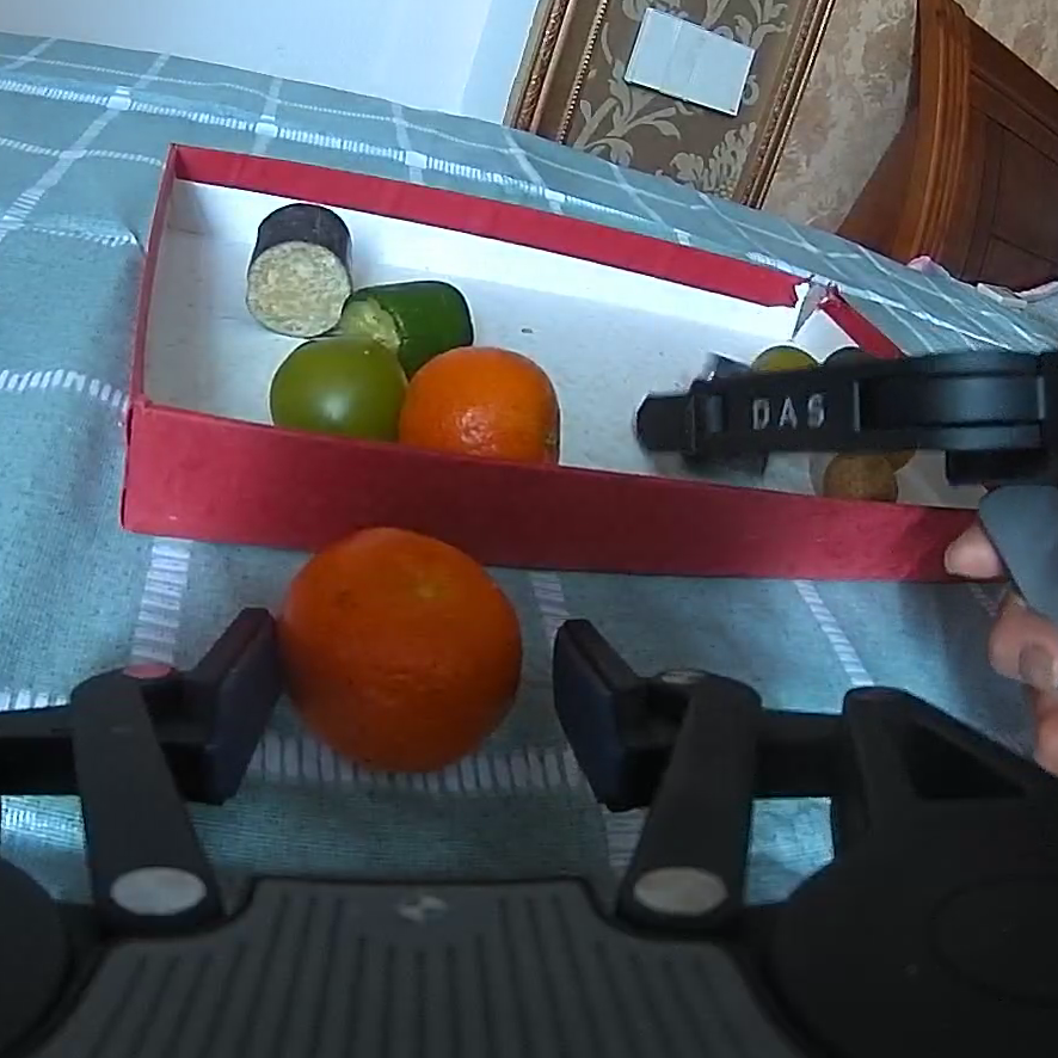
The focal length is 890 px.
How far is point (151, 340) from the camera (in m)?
0.255
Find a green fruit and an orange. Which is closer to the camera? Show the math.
Green fruit: at (340, 383), depth ≈ 20.8 cm
Orange: at (400, 643), depth ≈ 13.3 cm
Comparison: 13.3 < 20.8
Closer to the camera: orange
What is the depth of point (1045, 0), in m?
1.162
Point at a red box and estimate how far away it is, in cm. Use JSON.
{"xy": [620, 302], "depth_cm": 38.9}
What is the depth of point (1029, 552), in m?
0.171
